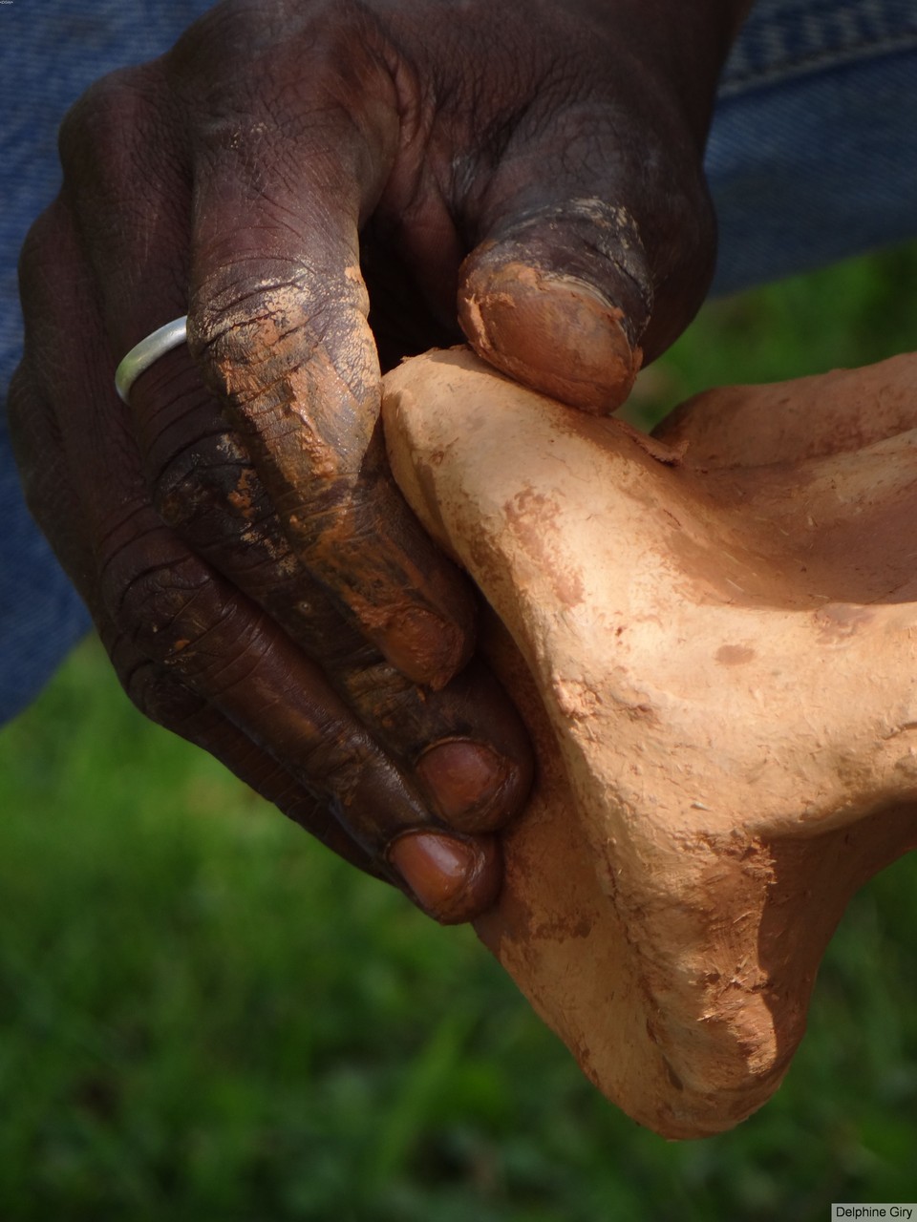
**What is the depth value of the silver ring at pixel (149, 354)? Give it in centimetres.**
30.6cm, roughly.

